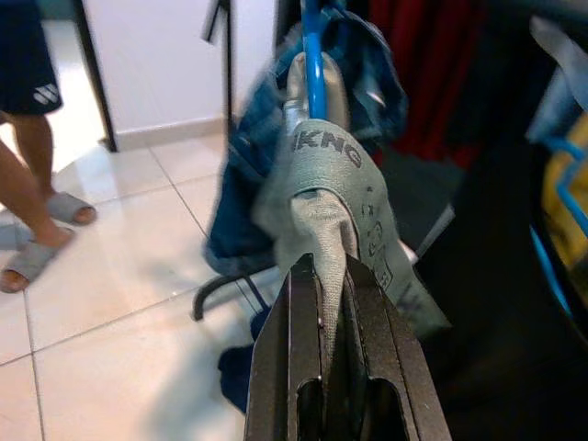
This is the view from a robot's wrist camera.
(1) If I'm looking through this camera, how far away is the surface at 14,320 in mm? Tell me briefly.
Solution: Approximately 1036 mm.
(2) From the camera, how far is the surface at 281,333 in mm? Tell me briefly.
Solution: Maybe 73 mm.
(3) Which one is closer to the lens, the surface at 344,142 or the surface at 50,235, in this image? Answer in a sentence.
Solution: The nearer one is the surface at 344,142.
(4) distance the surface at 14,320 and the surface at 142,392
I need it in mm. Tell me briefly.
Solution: About 449 mm, straight-line.
